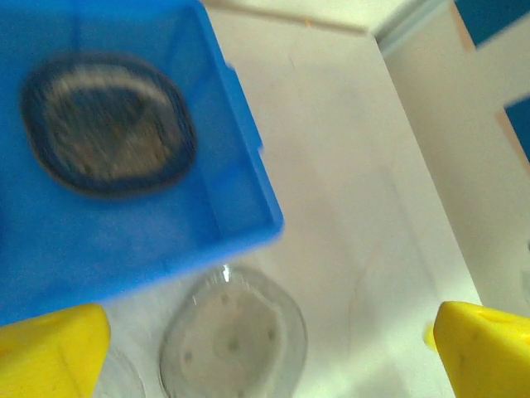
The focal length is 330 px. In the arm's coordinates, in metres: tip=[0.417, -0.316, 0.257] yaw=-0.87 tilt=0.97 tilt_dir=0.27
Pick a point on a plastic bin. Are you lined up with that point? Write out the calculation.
Plastic bin: pixel (248, 190)
Going straight down, the gripper lands at: (130, 329)
Gap right in the picture ≈ 0.070 m
Gap up in the picture ≈ 0.116 m
Picture right, in the arm's axes = (cos(yaw), sin(yaw)) = (cos(-0.87), sin(-0.87)) = (0.645, -0.764)
Picture up, in the arm's axes = (-sin(yaw), cos(yaw)) = (0.764, 0.645)
Move = gap right × picture right + gap up × picture up = 0.070 × (0.645, -0.764) + 0.116 × (0.764, 0.645) = (0.134, 0.021) m
Target = tip + move = (0.417, -0.316) + (0.134, 0.021) = (0.551, -0.295) m
Distance to move = √(0.134² + 0.021²) = 0.136 m
Lined up (within 0.02 m)? 0.136 ≥ 0.02, so no
